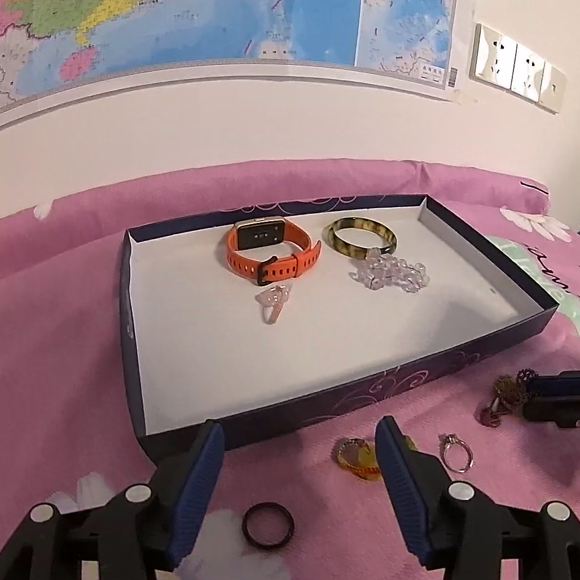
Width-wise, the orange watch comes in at 2.8 inches.
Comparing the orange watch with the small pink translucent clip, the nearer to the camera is the small pink translucent clip.
